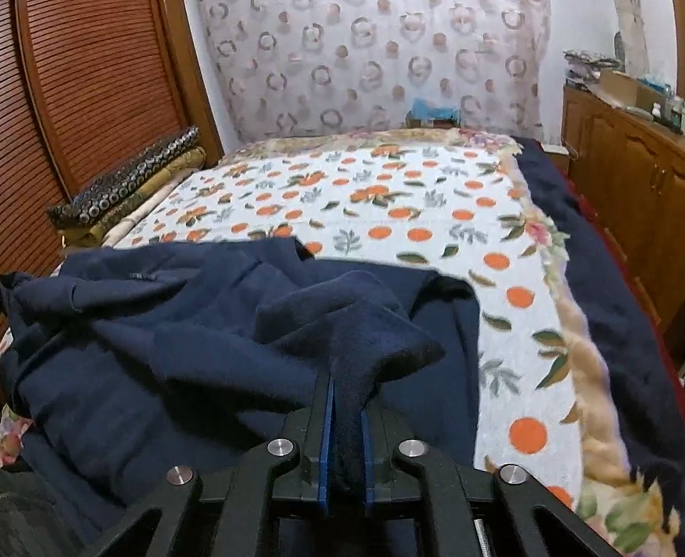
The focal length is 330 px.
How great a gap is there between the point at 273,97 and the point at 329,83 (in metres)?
0.398

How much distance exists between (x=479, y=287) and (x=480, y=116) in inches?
78.46

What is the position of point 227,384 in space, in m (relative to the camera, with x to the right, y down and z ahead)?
(-0.050, 0.045, 0.132)

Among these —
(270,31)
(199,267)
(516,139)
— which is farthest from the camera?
(270,31)

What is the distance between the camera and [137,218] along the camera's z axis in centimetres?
43.6

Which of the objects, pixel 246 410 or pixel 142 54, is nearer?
pixel 246 410

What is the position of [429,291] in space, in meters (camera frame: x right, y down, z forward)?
(0.055, 0.008, 0.205)

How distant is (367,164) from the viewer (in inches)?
16.11

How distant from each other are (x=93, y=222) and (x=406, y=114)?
1940mm

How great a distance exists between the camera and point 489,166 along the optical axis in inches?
14.14

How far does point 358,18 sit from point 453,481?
7.167 ft

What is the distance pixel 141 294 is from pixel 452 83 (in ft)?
6.756

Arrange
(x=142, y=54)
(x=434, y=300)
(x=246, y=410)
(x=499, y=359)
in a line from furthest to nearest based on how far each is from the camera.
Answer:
(x=142, y=54)
(x=434, y=300)
(x=499, y=359)
(x=246, y=410)

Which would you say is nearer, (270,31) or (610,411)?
(610,411)

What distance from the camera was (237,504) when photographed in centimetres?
5.4

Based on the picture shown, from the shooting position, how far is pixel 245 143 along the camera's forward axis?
2.232 meters

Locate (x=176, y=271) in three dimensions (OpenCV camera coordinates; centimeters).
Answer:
(-14.0, -0.8, 25.4)

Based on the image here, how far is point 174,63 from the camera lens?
1.063m

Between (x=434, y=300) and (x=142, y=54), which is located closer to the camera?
(x=434, y=300)

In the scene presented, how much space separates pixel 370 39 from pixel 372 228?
76.17 inches

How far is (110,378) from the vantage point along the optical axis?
0.617 feet

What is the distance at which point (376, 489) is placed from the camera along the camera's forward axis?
0.207 feet

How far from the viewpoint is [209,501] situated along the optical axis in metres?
0.057
